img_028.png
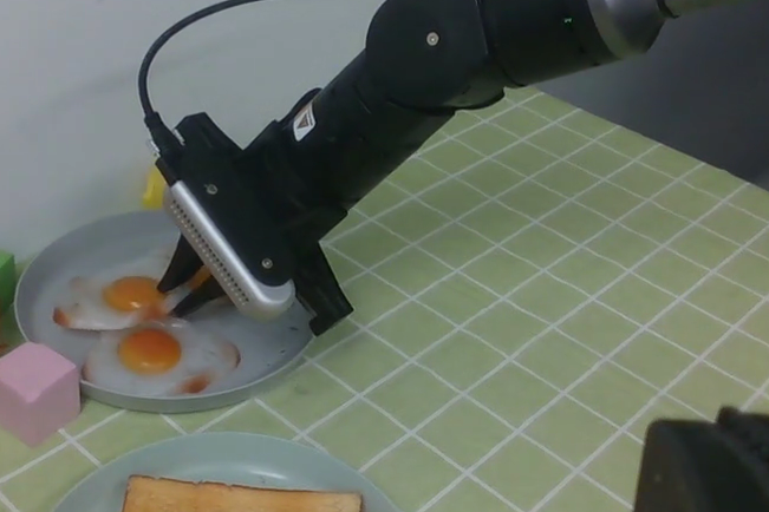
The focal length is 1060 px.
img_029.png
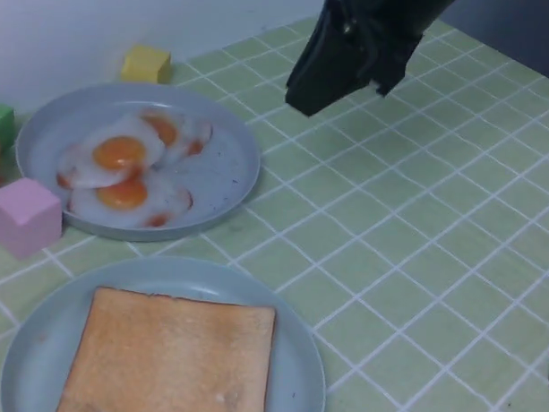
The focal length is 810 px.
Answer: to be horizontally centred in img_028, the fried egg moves right.
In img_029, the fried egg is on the left.
